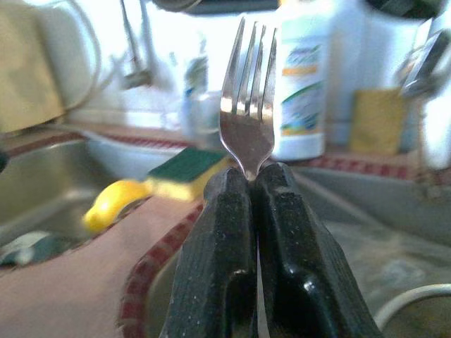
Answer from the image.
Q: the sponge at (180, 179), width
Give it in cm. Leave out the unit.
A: 9.8
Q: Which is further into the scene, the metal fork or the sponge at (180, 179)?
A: sponge
